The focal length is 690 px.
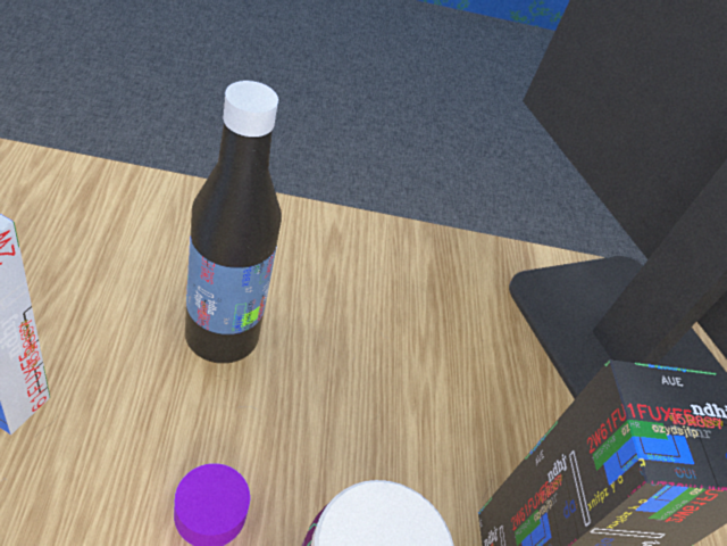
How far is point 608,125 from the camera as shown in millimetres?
630

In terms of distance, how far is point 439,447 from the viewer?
54.0 centimetres

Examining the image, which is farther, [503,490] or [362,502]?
[503,490]

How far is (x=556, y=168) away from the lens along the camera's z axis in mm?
2379

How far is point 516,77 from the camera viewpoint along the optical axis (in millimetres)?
2728

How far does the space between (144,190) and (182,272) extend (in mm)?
106

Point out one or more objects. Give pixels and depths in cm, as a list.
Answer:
- cylinder (211, 505): 44.7 cm
- bottle (234, 232): 44.1 cm

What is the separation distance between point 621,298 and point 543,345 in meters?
0.079

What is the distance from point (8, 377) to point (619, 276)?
1.835ft

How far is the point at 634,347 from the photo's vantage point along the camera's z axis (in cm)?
60.1

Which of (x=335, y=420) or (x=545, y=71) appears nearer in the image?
(x=335, y=420)

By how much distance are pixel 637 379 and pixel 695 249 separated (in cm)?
21.7

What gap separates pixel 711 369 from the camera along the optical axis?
2.131 feet

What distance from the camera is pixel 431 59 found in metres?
2.673

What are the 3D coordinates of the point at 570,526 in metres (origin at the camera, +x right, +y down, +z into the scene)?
(0.113, 0.138, 0.379)

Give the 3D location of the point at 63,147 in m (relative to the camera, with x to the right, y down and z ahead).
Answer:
(-0.832, -0.347, 1.914)

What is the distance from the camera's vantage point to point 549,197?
226.4cm

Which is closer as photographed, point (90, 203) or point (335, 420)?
point (335, 420)
